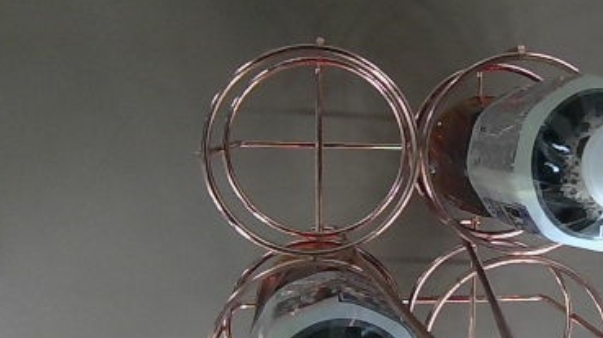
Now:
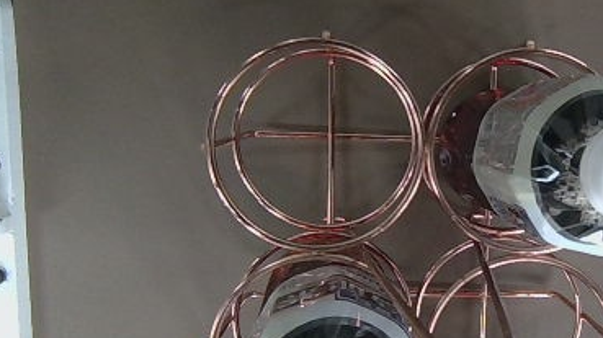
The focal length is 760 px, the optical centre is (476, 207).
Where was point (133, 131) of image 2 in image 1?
[68, 207]
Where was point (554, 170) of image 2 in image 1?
moved
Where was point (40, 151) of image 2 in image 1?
out of view
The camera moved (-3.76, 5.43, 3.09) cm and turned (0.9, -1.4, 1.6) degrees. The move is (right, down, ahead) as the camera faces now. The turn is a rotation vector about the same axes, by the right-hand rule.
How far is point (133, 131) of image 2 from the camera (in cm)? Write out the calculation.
Match in image 1: (68, 207)
Lens distortion: small
Corrected for the turn = (68, 207) rotated by (-0.9, 1.4, -1.6) degrees = (92, 230)
Disparity in y = 230 − 131 = 99 px
Pixels from centre = 230 − 207 = 23 px
Depth = (focal length × move down − pixels from centre × move ahead) ÷ disparity = (760 × 5.43 − 23 × 3.09) ÷ 99 = (4126.8 − 71.07) ÷ 99 = 4055.73 ÷ 99 = 41.0 cm
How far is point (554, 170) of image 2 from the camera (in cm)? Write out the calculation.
Match in image 1: it moved, so can't triangulate
Depth ≈ 25.0 cm
